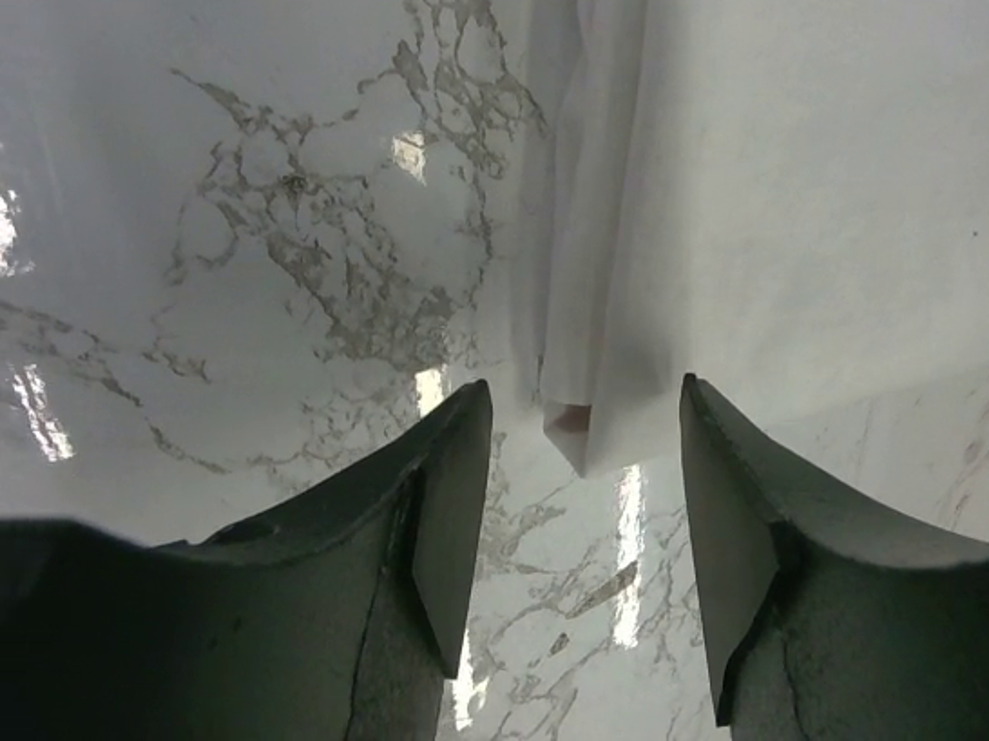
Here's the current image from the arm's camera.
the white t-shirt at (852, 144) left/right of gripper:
right
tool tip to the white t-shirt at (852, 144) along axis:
5.6 cm
